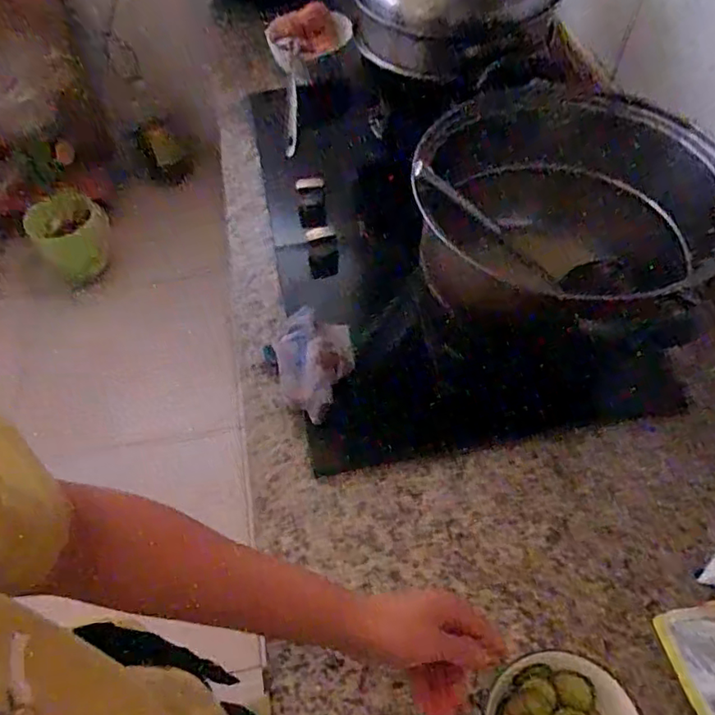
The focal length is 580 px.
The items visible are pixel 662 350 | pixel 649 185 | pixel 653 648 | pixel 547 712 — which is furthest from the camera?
pixel 662 350

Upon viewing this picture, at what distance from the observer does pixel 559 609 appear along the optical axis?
0.53m

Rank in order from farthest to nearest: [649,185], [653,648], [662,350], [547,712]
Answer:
1. [662,350]
2. [649,185]
3. [653,648]
4. [547,712]

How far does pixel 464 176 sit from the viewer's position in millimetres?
546

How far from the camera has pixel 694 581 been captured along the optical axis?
54.0 centimetres

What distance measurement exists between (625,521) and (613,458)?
6.8 centimetres

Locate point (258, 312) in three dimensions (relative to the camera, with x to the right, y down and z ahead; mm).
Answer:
(-126, -56, 743)

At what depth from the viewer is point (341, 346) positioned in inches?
26.25

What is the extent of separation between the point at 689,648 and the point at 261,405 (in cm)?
47.1

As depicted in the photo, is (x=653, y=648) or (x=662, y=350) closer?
(x=653, y=648)

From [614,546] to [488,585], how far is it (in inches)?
5.20

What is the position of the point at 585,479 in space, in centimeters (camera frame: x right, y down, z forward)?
(23.7, 12.8, 60.3)

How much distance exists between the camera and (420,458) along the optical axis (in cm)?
62.5

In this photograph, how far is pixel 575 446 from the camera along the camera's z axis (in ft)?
2.05

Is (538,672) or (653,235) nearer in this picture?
(538,672)

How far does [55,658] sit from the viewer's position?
0.881 ft

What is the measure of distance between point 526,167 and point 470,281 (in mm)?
129

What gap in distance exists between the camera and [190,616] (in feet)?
1.29

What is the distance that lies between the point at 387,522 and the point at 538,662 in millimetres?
187

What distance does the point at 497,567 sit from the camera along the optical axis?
21.76 inches

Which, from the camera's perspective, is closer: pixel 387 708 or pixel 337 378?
pixel 387 708

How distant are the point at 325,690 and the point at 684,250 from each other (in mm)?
540

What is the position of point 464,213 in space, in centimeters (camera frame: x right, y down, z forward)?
(10.2, -13.6, 57.5)
